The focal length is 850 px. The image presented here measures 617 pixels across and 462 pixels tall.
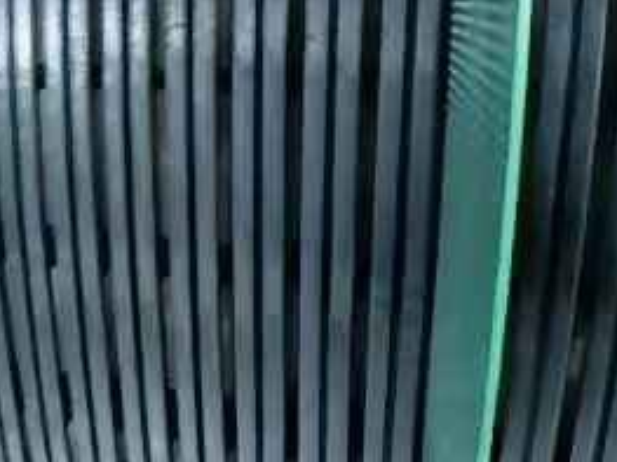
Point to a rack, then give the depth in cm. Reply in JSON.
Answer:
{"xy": [78, 219], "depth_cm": 20.2}

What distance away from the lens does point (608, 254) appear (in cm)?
16.4

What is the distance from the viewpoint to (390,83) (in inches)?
6.68

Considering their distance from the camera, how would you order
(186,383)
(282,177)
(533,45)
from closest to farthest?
(533,45)
(282,177)
(186,383)

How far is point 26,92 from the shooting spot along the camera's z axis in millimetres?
195

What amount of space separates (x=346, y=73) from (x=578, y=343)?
0.07 m

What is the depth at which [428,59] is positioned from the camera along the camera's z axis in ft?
0.55

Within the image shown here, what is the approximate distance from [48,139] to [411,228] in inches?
3.49

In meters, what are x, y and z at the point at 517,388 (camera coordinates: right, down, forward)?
(0.045, 0.034, 0.178)

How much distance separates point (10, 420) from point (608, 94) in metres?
0.17

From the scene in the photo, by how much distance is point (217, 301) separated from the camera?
0.639 feet

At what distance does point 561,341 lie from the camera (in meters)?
0.17

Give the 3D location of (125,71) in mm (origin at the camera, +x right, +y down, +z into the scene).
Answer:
(-41, -36, 188)

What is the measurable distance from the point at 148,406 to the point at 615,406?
0.370 ft

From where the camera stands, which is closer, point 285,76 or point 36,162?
point 285,76

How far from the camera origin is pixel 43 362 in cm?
21.4

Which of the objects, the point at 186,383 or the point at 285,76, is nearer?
the point at 285,76

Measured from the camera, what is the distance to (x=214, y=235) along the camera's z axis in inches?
7.51
